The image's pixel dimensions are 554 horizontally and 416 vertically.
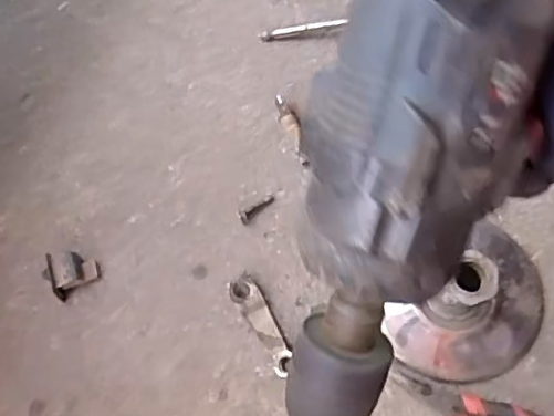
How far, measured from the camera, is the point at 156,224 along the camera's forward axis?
1.898 ft

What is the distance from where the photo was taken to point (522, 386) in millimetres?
519

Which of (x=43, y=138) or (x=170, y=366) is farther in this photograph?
(x=43, y=138)

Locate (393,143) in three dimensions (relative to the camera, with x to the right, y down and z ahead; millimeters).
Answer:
(34, -19, 195)

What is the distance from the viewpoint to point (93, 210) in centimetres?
58.3

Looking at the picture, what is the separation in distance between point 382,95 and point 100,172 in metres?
0.444

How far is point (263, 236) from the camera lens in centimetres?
56.9

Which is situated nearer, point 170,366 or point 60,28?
point 170,366

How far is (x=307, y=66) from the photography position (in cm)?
61.4

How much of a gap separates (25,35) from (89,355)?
0.325 metres

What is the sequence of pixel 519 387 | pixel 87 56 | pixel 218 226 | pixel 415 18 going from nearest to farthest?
pixel 415 18, pixel 519 387, pixel 218 226, pixel 87 56

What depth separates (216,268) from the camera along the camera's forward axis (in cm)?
56.2

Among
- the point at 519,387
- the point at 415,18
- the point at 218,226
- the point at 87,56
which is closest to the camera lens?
the point at 415,18

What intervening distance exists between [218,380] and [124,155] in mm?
221

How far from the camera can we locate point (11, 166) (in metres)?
0.601

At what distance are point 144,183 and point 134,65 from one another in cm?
12.1

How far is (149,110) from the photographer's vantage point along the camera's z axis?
615 millimetres

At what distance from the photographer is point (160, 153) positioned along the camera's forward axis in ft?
1.967

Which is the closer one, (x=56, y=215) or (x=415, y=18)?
(x=415, y=18)

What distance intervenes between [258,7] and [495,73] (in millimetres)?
475

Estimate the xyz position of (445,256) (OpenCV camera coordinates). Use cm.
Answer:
(5.3, 1.5, 21.2)

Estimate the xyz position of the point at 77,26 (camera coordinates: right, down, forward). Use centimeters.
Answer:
(-19.6, -17.9, 63.9)

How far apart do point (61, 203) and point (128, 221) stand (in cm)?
6.5
